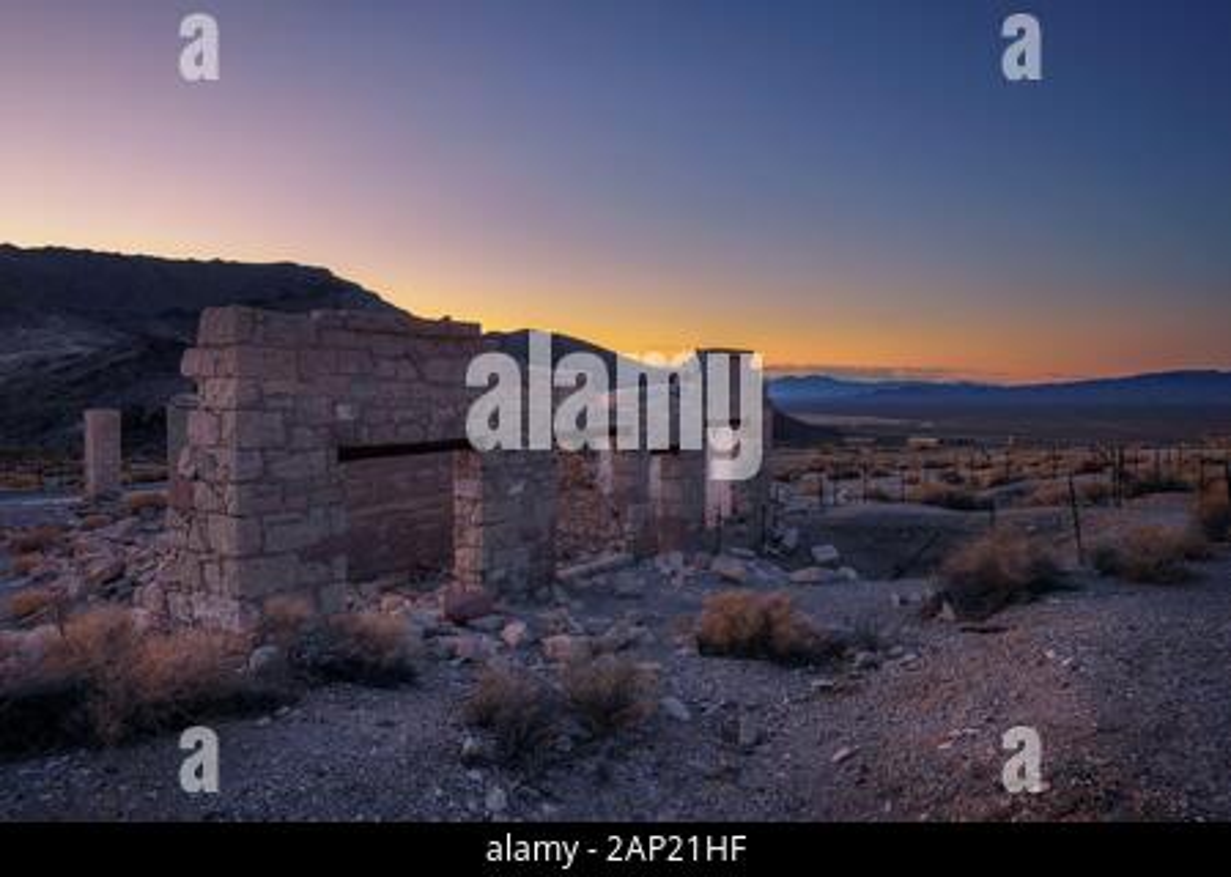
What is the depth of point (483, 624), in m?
9.12
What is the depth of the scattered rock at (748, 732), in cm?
623.4
